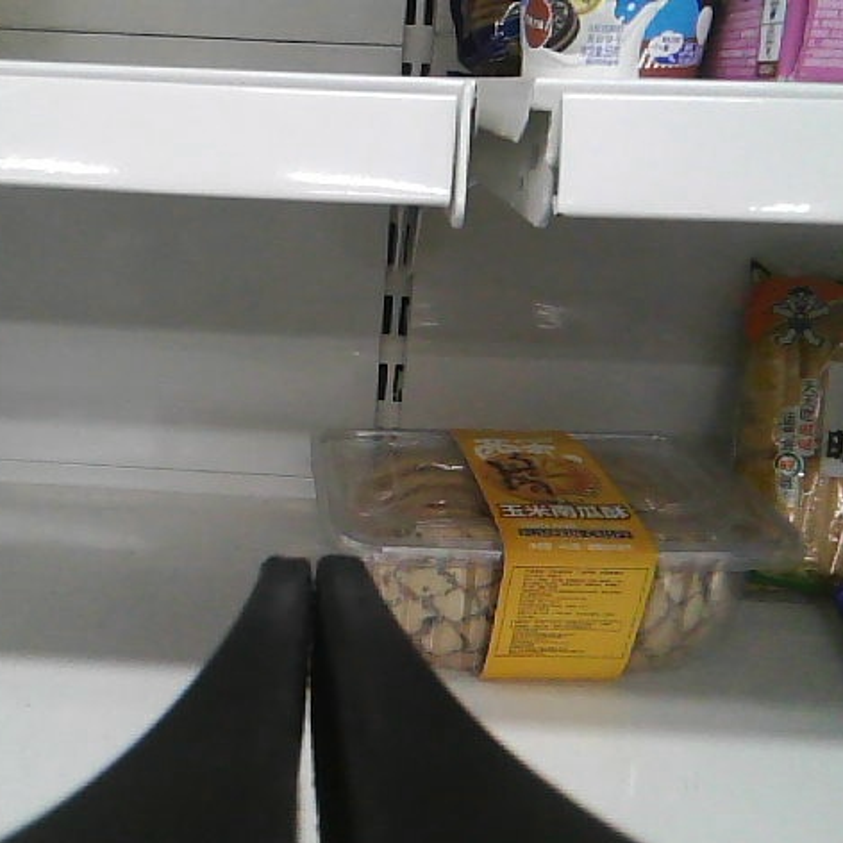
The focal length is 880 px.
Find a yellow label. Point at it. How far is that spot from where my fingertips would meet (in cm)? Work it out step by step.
Where the fingertips would meet: pixel (312, 619), depth ≈ 12.0 cm
Yellow label: pixel (579, 554), depth ≈ 41.6 cm
Forward = object depth - fingertip depth = 41.6 - 12.0 = 29.6 cm
Right of the fingertips ≈ 12.6 cm
Down from the fingertips ≈ 4.3 cm
Total distance = √(forward² + right² + down²) = √(29.6² + 12.6² + 4.3²) = 32.5 cm
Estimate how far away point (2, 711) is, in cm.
43.6
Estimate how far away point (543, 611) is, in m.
0.430
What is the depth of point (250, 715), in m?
0.078
